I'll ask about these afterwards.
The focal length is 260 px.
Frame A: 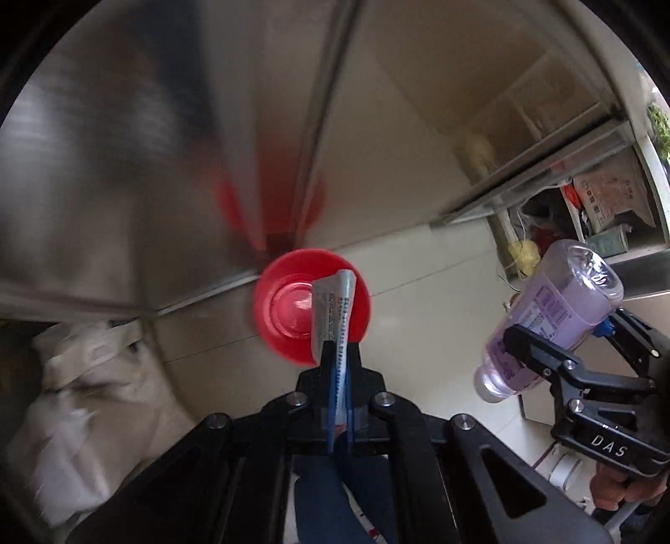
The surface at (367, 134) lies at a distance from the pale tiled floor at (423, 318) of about 65.2 cm.
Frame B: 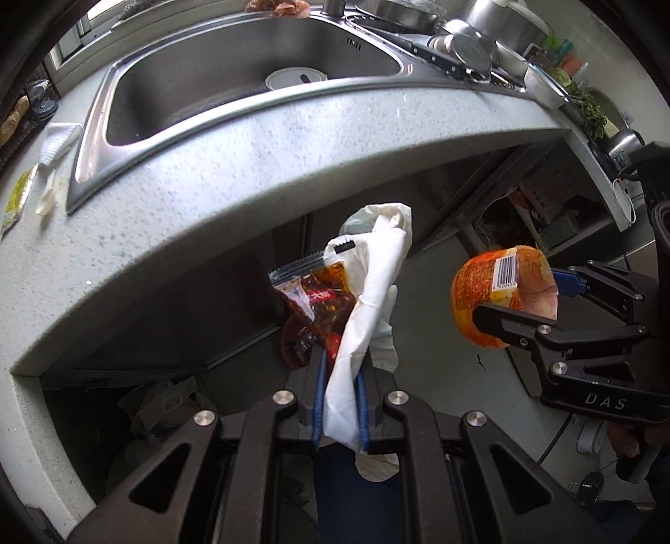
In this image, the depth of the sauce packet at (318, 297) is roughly 11.2 cm.
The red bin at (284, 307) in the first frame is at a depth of 59.8 cm.
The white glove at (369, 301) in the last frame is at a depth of 10.1 cm.
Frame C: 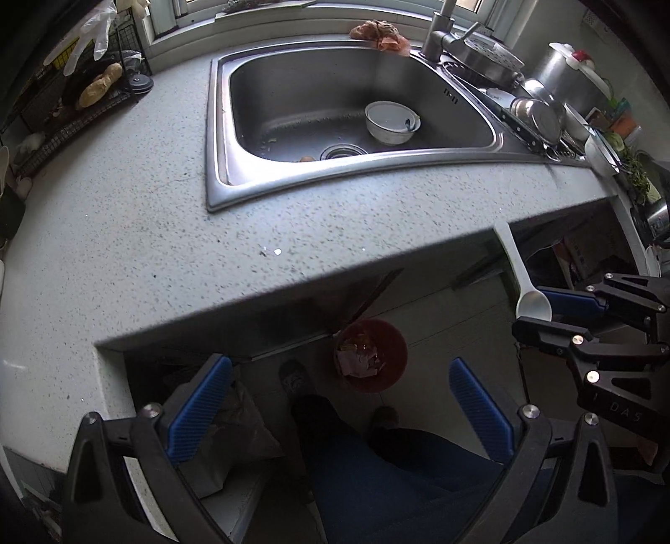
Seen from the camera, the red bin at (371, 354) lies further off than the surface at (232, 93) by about 54.4 cm.
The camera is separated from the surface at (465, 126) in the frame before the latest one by 20.2 cm.
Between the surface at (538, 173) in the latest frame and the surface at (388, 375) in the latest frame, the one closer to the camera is the surface at (538, 173) in the latest frame.
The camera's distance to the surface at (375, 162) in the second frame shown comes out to 17.2 cm.
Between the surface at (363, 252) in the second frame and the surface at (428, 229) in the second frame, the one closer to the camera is the surface at (363, 252) in the second frame.
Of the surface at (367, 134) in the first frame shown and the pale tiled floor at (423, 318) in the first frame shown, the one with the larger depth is the pale tiled floor at (423, 318) in the first frame shown.
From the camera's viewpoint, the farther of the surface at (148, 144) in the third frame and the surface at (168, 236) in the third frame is the surface at (148, 144) in the third frame.
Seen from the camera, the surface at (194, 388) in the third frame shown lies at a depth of 7.8 cm.
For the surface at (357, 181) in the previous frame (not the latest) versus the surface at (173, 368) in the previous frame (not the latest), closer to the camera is the surface at (357, 181) in the previous frame (not the latest).
